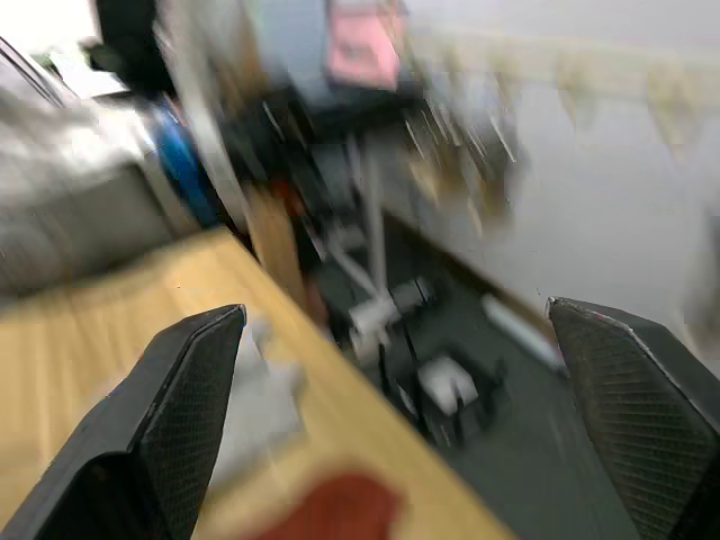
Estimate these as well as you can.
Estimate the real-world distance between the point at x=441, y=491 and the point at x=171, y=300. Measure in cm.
36.7

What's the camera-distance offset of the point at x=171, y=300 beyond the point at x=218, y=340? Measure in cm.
42.5

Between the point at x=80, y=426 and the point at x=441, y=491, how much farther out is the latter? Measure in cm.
23.5

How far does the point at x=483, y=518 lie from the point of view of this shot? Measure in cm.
28.3

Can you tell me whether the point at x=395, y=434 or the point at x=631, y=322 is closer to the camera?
point at x=631, y=322

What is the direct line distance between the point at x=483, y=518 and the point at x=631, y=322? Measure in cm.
25.7

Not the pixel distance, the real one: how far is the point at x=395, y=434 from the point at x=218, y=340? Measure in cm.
28.1

